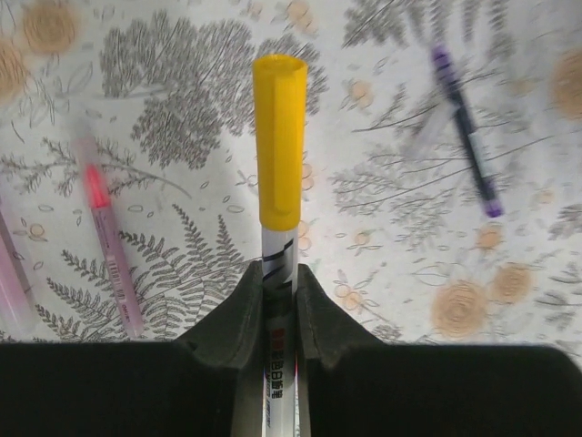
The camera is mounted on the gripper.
To stretch a string straight from the camera to one object, which needs the shorter string, the lilac pen near (441, 58) or the yellow cap near (280, 70)? Answer: The yellow cap.
Which piece, right or left, would the yellow cap near (280, 70) land in if the picture were sliced top to bottom at a point between the lilac pen near (441, 58) and the yellow cap near (280, 70)? Answer: Left.
With x set to the translucent pink pen near (93, 177)'s center column, would img[:, x:] contain the lilac pen near (441, 58)'s center? Answer: Yes.
Which fits the blank to make this true, closer to or farther from: 'the yellow cap near (280, 70) is ___ the camera than the translucent pink pen near (93, 177)'? Answer: Closer to.
After mirroring the image top-to-bottom, which would appear higher, the lilac pen near (441, 58) or the translucent pink pen near (93, 177)? Answer: The translucent pink pen.
Pushing the yellow cap near (280, 70) in a straight line until it touches the translucent pink pen near (93, 177): which way does the yellow cap near (280, 70) travel in the camera's view, left or right? Answer: Left.
